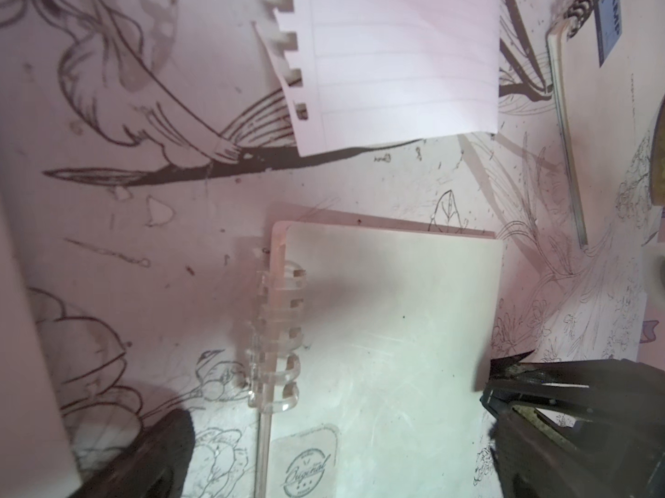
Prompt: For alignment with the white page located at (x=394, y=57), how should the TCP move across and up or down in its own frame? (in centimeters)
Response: right by 2, then up by 10

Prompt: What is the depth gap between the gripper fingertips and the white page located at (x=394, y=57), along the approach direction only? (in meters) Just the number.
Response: 0.08

